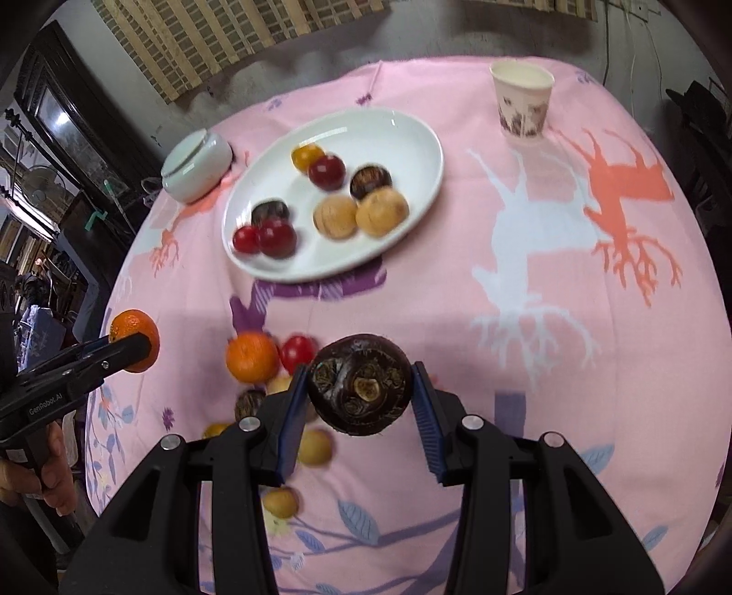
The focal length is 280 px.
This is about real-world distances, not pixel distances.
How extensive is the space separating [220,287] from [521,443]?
314 millimetres

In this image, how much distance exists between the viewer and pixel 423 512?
0.508 ft

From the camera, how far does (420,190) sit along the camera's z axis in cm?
24.7

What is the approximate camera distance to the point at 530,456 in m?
0.06

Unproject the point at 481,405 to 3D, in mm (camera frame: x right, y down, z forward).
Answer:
(82, 74, 174)

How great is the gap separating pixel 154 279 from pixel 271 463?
42.5 centimetres

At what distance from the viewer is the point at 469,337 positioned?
196 mm

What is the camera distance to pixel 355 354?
108 mm

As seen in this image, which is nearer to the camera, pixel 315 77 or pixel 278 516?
pixel 278 516

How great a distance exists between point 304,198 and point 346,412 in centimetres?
26.5

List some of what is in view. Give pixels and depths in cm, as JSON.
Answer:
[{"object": "dark chestnut-like fruit", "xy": [358, 383], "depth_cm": 10.4}, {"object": "plate", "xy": [403, 137], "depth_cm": 28.3}]

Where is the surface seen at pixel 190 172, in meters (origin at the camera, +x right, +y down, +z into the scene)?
(-0.275, -0.203, 0.354)

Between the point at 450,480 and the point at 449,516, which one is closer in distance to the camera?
the point at 450,480

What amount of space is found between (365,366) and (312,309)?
148 millimetres

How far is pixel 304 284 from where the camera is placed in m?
0.26

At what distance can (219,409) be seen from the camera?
23.7 cm

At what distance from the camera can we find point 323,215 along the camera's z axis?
23.5 centimetres

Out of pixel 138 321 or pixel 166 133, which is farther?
pixel 166 133
